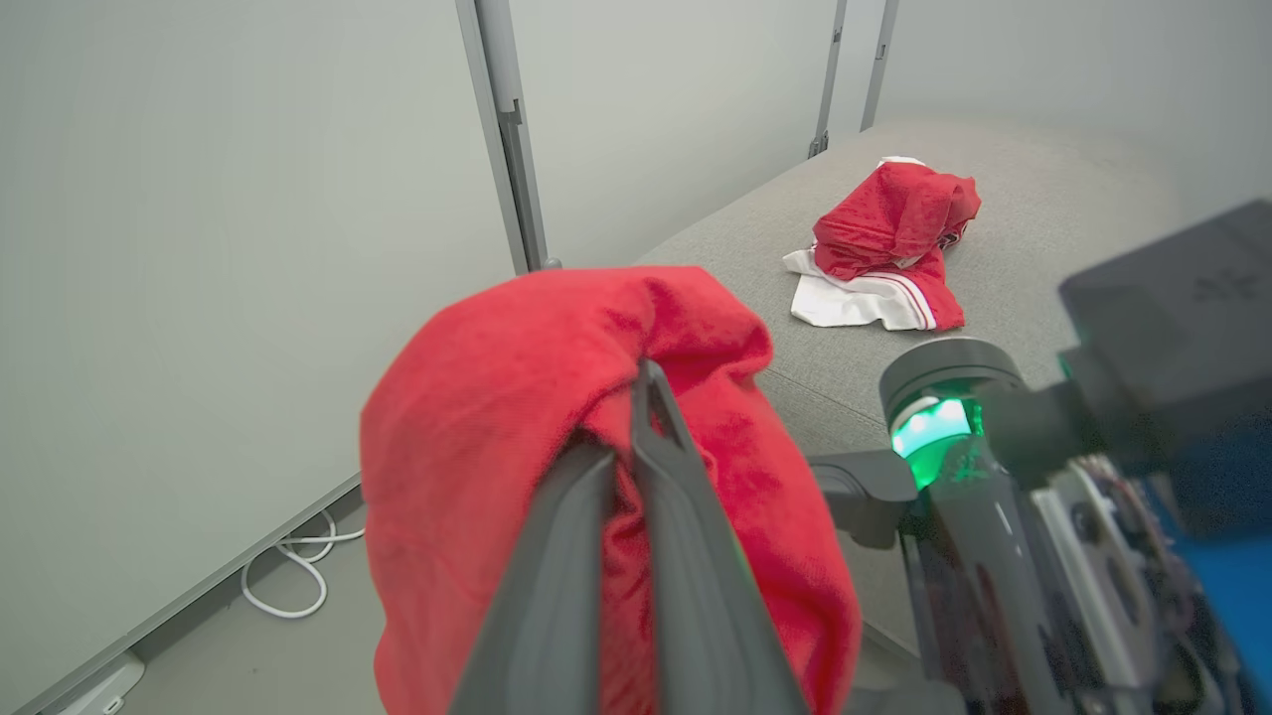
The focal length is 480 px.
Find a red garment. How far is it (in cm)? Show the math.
Position in the image: (911, 207)
Edge pixels: (875, 170), (908, 258)
Span in the image = sqrt((908 - 875)^2 + (258 - 170)^2) = 94 px
Physical span: about 9.0 cm
Depth = focal length * physical span / span in the image = 480 * 9.0 / 94 = 46.0 cm
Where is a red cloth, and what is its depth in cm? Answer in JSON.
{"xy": [514, 370], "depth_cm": 8.2}
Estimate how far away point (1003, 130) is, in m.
0.887
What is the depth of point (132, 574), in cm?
51.1
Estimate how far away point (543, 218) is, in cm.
79.7
